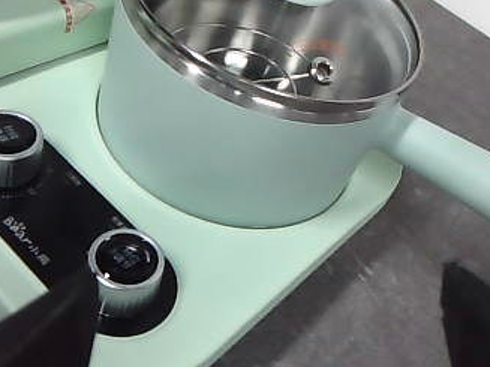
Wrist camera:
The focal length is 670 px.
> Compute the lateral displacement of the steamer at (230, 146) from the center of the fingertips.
left by 1.9 cm
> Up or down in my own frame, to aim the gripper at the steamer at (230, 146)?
down
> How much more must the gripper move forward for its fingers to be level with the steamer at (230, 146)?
18.0 cm
